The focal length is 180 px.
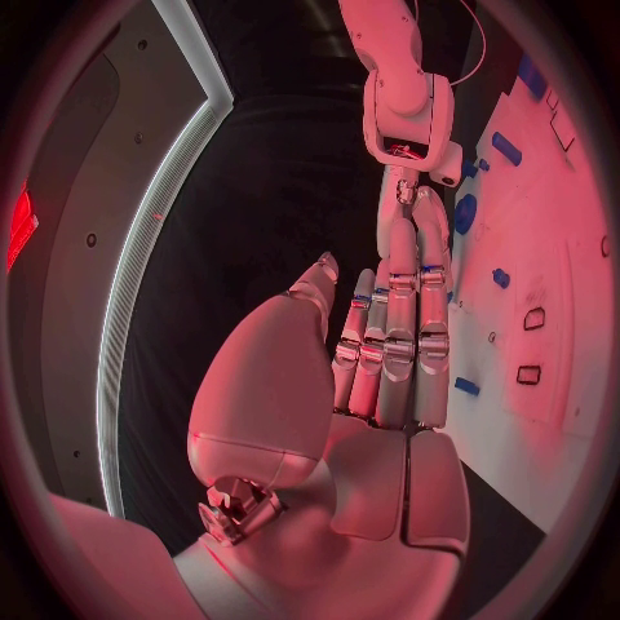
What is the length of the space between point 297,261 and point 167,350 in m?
0.875

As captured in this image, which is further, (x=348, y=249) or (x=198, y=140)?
(x=198, y=140)

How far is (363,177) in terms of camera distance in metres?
0.677

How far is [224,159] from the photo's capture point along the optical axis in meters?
0.928

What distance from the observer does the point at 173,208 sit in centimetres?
99.6

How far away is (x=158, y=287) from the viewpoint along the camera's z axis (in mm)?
908

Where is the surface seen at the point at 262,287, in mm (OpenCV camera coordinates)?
(-213, -78, 721)

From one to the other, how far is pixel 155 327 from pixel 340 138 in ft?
4.634

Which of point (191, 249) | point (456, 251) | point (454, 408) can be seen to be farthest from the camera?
point (191, 249)

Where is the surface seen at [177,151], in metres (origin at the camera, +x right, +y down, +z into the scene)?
(-1.039, -0.973, 0.884)

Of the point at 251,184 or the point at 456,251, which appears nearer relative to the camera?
the point at 456,251

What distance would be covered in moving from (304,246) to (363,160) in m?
0.443

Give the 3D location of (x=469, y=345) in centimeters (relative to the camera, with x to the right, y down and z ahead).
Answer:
(19.8, 3.6, 16.8)

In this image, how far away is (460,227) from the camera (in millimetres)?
223

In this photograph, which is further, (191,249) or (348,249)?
(191,249)

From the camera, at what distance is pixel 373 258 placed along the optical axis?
627 millimetres

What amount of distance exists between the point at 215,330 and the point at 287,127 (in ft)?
3.321

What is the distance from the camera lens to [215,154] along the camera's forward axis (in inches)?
38.26

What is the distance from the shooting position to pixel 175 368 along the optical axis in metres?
0.778

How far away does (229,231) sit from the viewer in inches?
31.90

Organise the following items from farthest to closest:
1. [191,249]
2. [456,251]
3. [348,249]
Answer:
1. [191,249]
2. [348,249]
3. [456,251]

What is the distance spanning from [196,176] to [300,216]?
0.964 m

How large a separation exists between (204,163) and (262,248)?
3.008 feet
